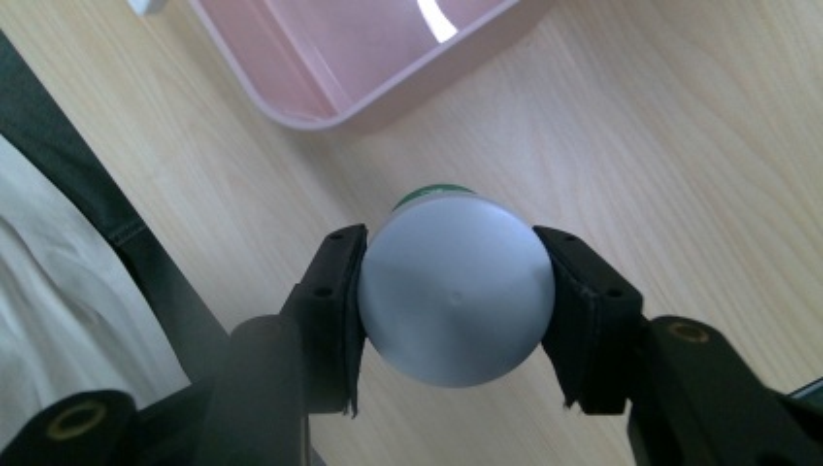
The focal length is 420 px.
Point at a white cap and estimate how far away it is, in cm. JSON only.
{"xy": [455, 290], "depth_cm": 8.3}
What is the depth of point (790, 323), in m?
0.283
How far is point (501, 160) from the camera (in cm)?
27.6
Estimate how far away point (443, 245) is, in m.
0.084
